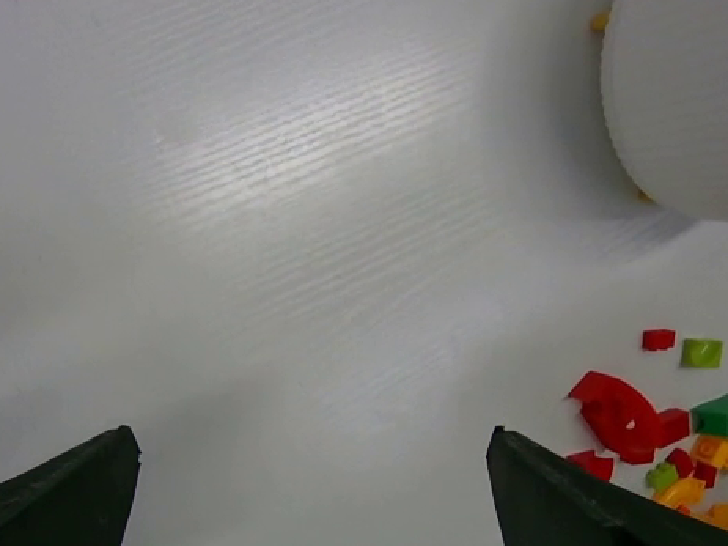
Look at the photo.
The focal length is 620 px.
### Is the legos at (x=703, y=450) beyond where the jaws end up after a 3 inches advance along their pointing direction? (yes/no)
Yes

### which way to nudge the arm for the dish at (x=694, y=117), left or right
right

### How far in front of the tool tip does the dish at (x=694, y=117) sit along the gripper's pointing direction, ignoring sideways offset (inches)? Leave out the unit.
6.0

